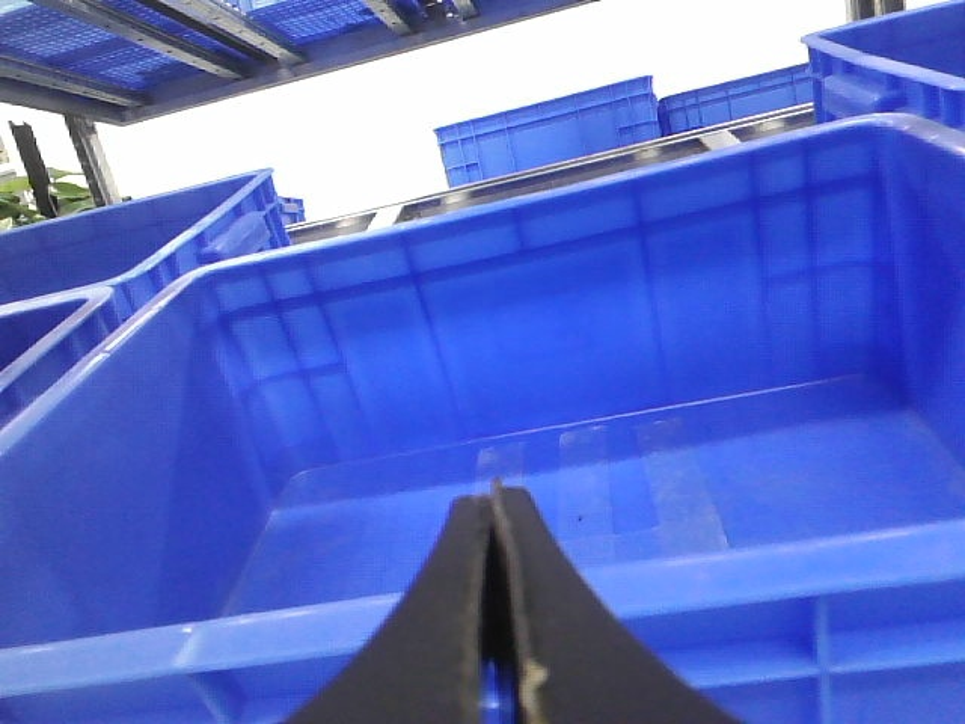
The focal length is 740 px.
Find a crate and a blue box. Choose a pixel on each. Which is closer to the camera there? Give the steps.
Crate: at (611, 116), depth ≈ 126.4 cm
Blue box: at (879, 76), depth ≈ 49.7 cm
Depths: 49.7 < 126.4
Closer: blue box
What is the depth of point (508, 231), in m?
0.428
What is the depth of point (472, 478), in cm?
45.8
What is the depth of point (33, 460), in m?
0.306
